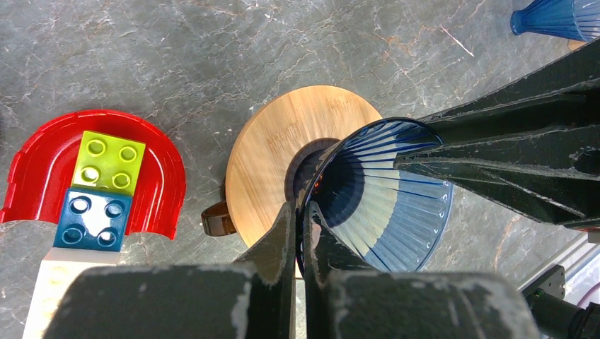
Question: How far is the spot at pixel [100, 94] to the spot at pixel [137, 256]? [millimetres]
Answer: About 122 millimetres, straight-line.

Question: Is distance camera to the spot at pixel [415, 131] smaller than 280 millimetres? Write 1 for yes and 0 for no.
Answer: 1

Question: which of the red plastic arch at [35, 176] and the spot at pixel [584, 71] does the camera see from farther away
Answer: That's the red plastic arch at [35, 176].

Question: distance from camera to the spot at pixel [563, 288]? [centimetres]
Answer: Roughly 55.1 centimetres.

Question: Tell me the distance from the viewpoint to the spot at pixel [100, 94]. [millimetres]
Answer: It's 210 millimetres away.

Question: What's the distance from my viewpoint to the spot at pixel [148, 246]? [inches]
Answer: I'd say 9.3 inches.

